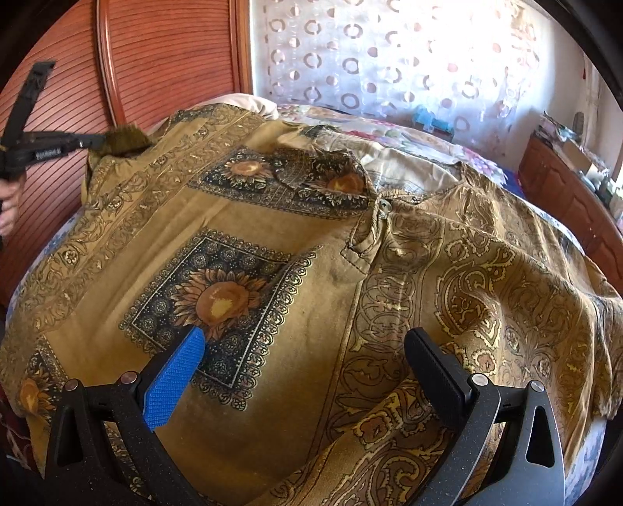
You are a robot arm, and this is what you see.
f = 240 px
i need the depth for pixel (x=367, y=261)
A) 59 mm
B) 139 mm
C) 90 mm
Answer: B
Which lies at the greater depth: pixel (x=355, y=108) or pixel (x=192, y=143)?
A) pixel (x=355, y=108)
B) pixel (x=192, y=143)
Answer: A
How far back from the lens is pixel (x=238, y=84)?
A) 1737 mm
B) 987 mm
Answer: B
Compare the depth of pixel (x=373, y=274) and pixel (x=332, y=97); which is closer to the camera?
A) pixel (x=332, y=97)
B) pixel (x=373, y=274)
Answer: B
